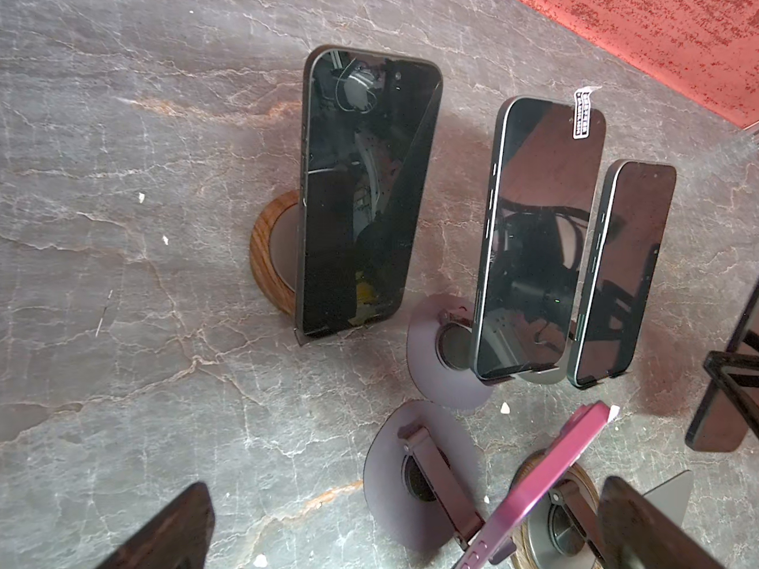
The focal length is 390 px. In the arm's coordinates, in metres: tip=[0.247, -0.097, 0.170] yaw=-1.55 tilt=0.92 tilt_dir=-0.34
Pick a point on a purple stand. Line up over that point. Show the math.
Purple stand: pixel (419, 475)
Spot straight below the gripper: (286, 468)
Gap right in the picture ≈ 0.088 m
Gap up in the picture ≈ -0.007 m
Picture right, in the arm's axes = (cos(yaw), sin(yaw)) = (cos(-1.55), sin(-1.55)) = (0.021, -1.000)
Picture up, in the arm's axes = (-sin(yaw), cos(yaw)) = (1.000, 0.021)
Move = gap right × picture right + gap up × picture up = 0.088 × (0.021, -1.000) + (-0.007) × (1.000, 0.021) = (-0.005, -0.088) m
Target = tip + move = (0.247, -0.097) + (-0.005, -0.088) = (0.242, -0.185) m
Distance to move = √((-0.005)² + (-0.088)²) = 0.088 m
Lined up to begin with (within 0.02 m)? 0.088 ≥ 0.02, so no
